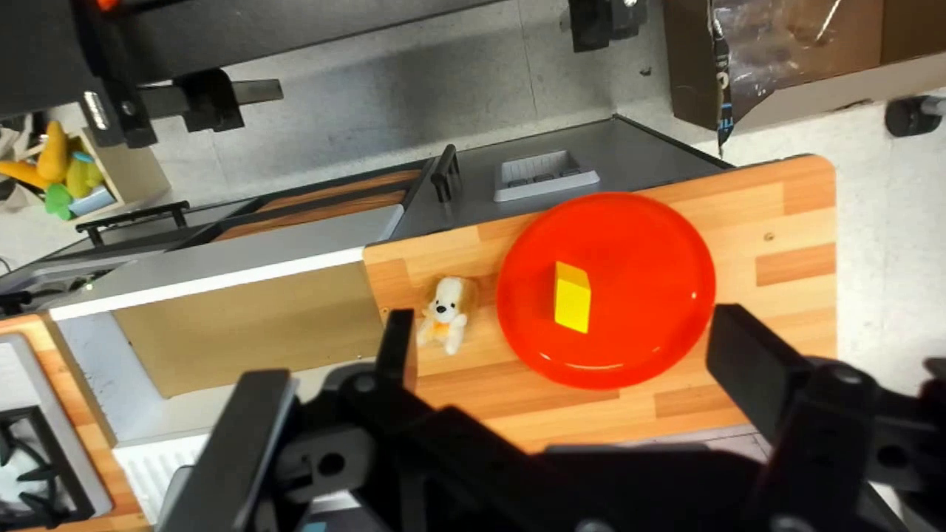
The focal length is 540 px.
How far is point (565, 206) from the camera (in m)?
0.45
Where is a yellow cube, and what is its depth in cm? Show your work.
Pixel: (572, 304)
Edges: (571, 328), (573, 266)
Apparent span = sqrt((573 - 571)^2 + (328 - 266)^2) = 62 px
Physical span ≈ 5.3 cm
Depth = focal length * physical span / apparent span = 540 * 5.3 / 62 = 46.2 cm
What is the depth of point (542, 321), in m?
0.48
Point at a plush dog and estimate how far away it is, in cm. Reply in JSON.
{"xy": [449, 303], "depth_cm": 45.8}
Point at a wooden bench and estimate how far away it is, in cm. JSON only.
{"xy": [799, 222], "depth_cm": 44.0}
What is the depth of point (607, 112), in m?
0.98
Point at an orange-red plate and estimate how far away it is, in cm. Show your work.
Pixel: (651, 288)
Edges: (499, 321), (713, 262)
Apparent span = sqrt((713 - 499)^2 + (321 - 262)^2) = 222 px
Physical span ≈ 18.1 cm
Depth = focal length * physical span / apparent span = 540 * 18.1 / 222 = 44.0 cm
